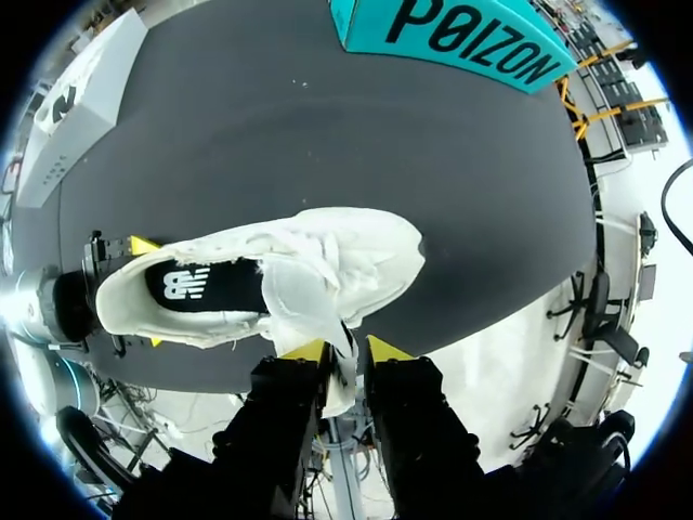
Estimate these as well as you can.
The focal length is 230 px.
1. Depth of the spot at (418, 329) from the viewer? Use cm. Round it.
About 26 cm
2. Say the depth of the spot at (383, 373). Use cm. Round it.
About 8 cm
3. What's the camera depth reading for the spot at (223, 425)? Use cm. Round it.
About 97 cm
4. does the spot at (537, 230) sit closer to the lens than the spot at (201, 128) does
Nope
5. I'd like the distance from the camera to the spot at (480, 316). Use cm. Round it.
About 27 cm
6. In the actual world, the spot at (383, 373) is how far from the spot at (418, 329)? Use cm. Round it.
About 19 cm
